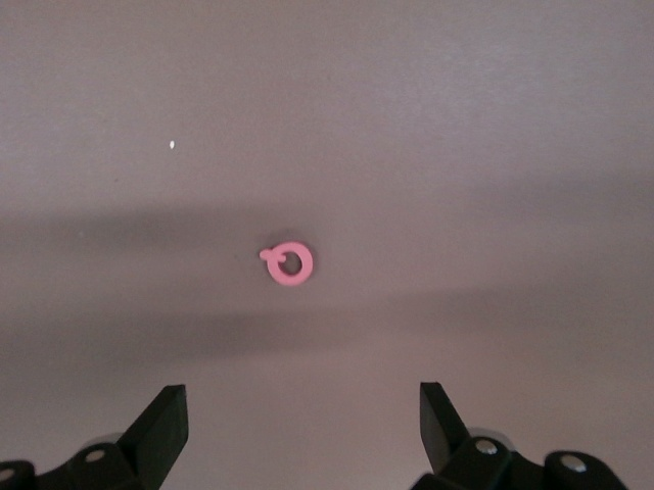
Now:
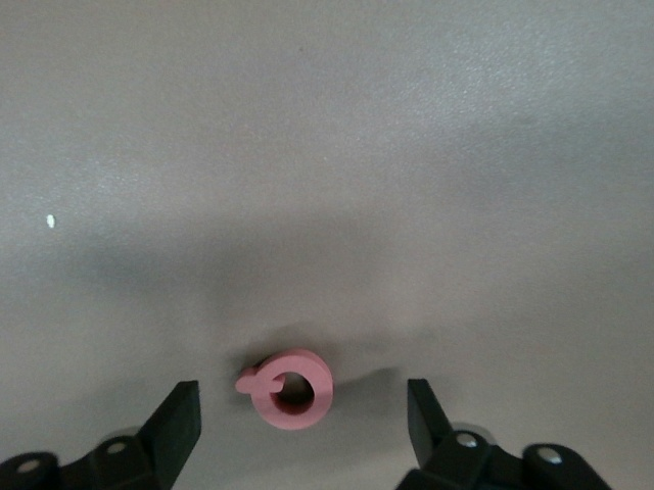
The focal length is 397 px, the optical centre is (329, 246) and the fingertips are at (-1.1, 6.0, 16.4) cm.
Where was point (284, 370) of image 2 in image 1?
[288, 249]
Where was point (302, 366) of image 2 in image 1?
[299, 248]
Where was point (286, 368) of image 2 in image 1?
[289, 248]
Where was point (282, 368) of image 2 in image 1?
[286, 248]
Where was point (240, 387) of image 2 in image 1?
[262, 255]
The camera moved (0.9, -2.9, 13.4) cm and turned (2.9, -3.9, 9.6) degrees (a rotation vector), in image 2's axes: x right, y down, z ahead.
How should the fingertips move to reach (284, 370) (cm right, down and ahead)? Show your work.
In image 1: (288, 249)
Lens distortion: small
With the camera's turn undone = (288, 249) rotated by (-2.9, 3.9, -9.6) degrees = (318, 274)
Shift in y = 274 - 370 = -96 px
Pixels from centre = 274 - 246 = 28 px
Depth = (focal length · move down - pixels from centre · move ahead) / shift = (397 · (-2.9) - 28 · 13.4) / (-96) = (-1151.3 - 375.2) / (-96) = -1526.5 / (-96) = 15.9 cm
Right of the camera = (x - centre x) · depth / focal length = (284 - 329) · 15.9 / 397 = -1.8 cm
Down from the camera = (y - centre y) · depth / focal length = (370 - 246) · 15.9 / 397 = 5.0 cm
Offset = (right, down, depth) - fingertips = (-1.8, 5.0, 15.9) - (-1.1, 6.0, 16.4) = (-0.7, -1.0, -0.5) cm
Is that point where the fingertips would close? maybe
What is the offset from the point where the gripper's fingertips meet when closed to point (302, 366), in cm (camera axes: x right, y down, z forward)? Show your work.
In image 1: (299, 248)
Lens distortion: small
With the camera's turn undone = (299, 248) rotated by (-2.9, 3.9, -9.6) degrees = (328, 271)
Shift in y = 271 - 366 = -95 px
Pixels from centre = 271 - 246 = 25 px
Depth = (focal length · move down - pixels from centre · move ahead) / shift = (397 · (-2.9) - 25 · 13.4) / (-95) = (-1151.3 - 335) / (-95) = -1486.3 / (-95) = 15.6 cm
Right of the camera = (x - centre x) · depth / focal length = (302 - 329) · 15.6 / 397 = -1.1 cm
Down from the camera = (y - centre y) · depth / focal length = (366 - 246) · 15.6 / 397 = 4.7 cm
Offset = (right, down, depth) - fingertips = (-1.1, 4.7, 15.6) - (-1.1, 6.0, 16.4) = (0.0, -1.3, -0.8) cm
Is that point where the fingertips would close? maybe
